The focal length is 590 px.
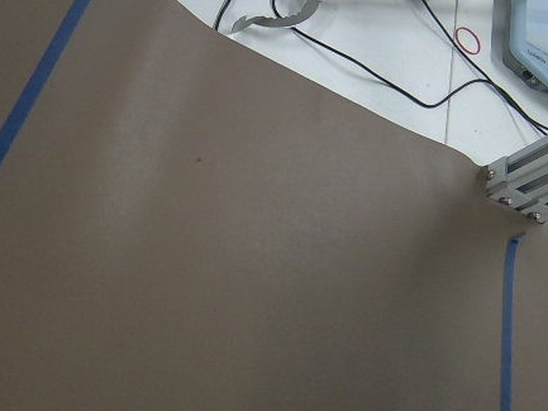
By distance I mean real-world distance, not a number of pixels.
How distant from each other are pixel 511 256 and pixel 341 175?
170mm

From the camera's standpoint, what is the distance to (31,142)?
1.178ft

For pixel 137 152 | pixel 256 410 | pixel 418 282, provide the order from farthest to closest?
pixel 418 282
pixel 137 152
pixel 256 410

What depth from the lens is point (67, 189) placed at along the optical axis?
35.9 centimetres

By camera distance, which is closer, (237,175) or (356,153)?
(237,175)

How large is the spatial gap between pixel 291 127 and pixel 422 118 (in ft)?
0.94

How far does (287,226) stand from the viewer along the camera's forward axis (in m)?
0.42

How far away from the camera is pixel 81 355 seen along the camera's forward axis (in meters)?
0.33

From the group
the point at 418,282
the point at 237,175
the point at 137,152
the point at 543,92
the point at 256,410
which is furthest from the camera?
the point at 543,92

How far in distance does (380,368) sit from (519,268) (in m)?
0.18

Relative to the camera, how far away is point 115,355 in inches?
13.28

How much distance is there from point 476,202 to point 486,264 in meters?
0.06

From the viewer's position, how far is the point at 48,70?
0.38 meters

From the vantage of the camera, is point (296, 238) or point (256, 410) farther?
point (296, 238)

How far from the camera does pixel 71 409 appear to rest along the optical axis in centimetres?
31.6

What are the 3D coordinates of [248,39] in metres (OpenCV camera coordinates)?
(-0.027, -0.175, 0.616)

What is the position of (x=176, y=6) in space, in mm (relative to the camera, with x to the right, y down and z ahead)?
(-76, -155, 449)

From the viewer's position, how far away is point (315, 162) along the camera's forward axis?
1.502ft

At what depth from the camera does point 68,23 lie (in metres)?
0.40

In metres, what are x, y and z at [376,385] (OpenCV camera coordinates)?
(0.068, 0.120, 0.406)

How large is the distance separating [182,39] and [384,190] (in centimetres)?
19.8

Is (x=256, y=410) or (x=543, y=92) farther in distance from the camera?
(x=543, y=92)
